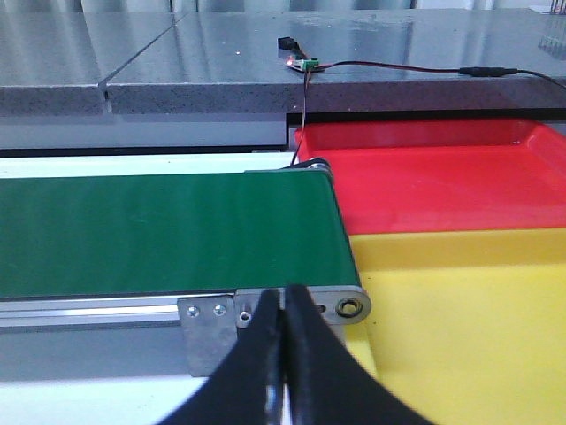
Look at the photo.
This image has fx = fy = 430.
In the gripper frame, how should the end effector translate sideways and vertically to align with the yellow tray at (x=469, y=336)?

The sideways and vertical offset from the gripper's axis to the yellow tray at (x=469, y=336) is 13.0 cm right and 12.8 cm down.

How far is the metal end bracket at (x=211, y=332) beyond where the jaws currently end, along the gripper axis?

About 12.3 cm along the axis.

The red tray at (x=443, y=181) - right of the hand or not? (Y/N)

Y

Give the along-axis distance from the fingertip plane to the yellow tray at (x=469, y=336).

The yellow tray at (x=469, y=336) is 16.2 cm ahead.

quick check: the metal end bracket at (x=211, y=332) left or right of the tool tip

Pretty sure it's left.

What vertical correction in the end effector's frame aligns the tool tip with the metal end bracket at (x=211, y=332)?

The TCP, moving up or down in the gripper frame to center on the metal end bracket at (x=211, y=332), needs to go 9.6 cm down.

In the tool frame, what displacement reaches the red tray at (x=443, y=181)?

In the end effector's own frame, reaching the red tray at (x=443, y=181) takes a move of 18.5 cm right, 8.5 cm down and 39.1 cm forward.

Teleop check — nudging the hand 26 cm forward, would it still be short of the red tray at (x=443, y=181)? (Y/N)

Y

